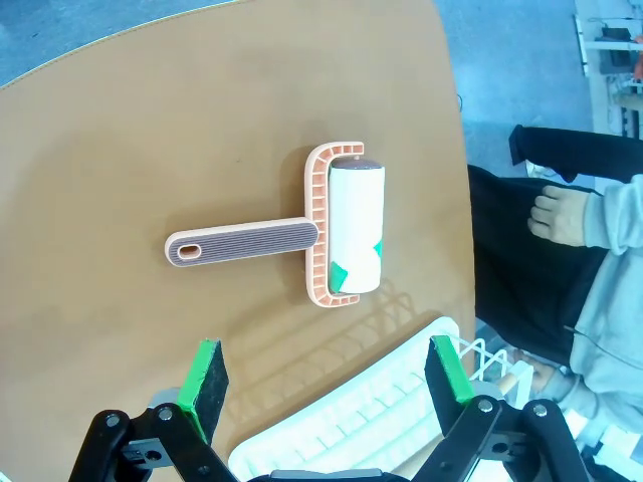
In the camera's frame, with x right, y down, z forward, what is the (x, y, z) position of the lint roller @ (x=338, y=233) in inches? (0.5, -0.4, 10.5)
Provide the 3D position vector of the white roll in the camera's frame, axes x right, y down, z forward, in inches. (1.0, -1.8, 9.8)
